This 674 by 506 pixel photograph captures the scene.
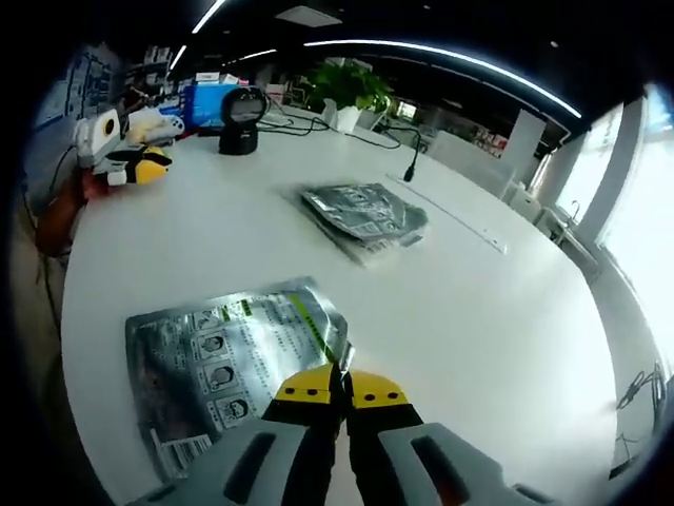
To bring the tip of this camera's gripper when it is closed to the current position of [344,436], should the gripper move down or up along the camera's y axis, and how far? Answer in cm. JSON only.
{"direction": "down", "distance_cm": 3.7}

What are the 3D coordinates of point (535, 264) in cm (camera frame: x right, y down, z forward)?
(39.2, 0.8, 35.2)

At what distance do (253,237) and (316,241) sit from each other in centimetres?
6.2

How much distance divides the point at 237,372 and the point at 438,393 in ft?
0.424

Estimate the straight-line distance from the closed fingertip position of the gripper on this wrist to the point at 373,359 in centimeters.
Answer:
1.4

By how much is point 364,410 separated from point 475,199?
0.644 m

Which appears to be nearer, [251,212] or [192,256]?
[192,256]

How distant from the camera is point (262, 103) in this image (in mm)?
322

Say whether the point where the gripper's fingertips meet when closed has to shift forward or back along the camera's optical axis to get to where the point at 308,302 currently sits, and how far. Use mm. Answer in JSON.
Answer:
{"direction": "forward", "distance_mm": 30}

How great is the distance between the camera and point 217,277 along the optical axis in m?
0.152

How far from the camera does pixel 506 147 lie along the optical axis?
344.4 cm

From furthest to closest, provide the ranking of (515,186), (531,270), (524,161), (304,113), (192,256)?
(524,161) > (515,186) > (304,113) > (531,270) > (192,256)

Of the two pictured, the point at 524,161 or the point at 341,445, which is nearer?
the point at 341,445

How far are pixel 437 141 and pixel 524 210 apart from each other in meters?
2.003

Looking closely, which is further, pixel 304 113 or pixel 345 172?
pixel 304 113

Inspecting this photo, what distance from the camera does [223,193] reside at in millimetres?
244

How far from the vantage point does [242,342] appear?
0.394 feet

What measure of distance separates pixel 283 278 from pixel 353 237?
88mm

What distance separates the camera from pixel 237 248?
0.593 feet

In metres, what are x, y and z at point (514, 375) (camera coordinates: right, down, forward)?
(0.151, 0.106, 0.142)

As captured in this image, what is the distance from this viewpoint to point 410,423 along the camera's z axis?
0.061 m

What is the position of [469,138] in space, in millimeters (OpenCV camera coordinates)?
(2688, -2742, 3966)

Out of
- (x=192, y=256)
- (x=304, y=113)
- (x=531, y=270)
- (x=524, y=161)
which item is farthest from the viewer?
(x=524, y=161)

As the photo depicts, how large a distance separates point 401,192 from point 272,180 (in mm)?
232

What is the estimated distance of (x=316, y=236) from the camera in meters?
0.223

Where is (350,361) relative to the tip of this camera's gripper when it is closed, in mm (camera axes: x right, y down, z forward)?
(-11, 8, 3)

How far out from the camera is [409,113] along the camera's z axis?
4.361 m
